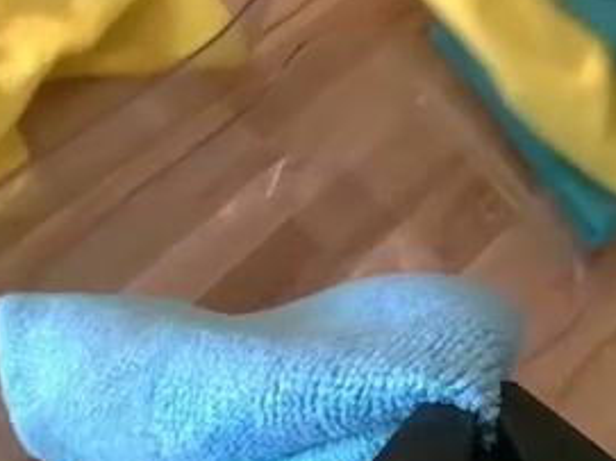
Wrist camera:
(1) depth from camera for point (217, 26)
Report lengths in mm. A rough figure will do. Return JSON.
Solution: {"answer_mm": 387}
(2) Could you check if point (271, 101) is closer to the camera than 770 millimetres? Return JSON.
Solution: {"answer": true}
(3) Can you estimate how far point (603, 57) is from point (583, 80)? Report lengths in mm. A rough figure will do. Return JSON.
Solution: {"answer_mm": 25}
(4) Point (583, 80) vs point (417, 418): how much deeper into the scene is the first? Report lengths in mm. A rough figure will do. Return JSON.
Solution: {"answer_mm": 323}
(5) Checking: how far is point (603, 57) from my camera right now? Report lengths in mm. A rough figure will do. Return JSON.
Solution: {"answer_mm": 420}
